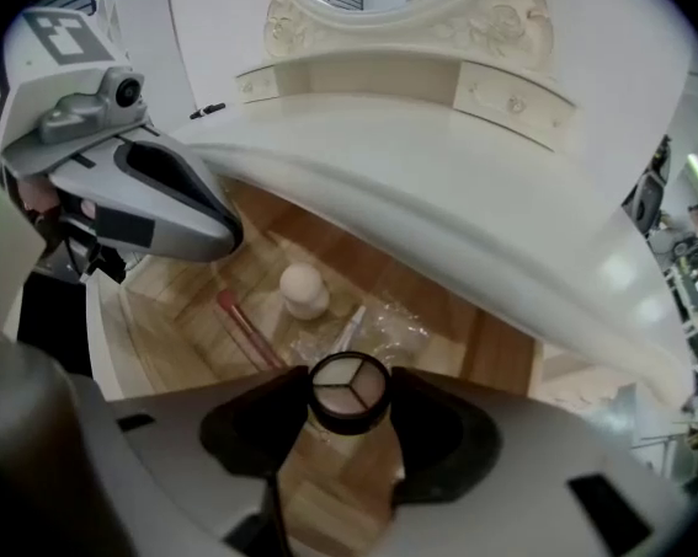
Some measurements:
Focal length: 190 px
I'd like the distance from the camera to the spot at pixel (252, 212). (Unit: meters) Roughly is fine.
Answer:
0.21
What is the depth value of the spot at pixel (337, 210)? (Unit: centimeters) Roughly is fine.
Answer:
7
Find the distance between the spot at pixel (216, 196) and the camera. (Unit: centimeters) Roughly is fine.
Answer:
9
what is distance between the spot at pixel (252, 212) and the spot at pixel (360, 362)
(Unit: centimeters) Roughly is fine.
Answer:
21
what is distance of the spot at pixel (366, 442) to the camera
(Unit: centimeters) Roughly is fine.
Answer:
12
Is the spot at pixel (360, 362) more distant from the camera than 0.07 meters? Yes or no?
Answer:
yes
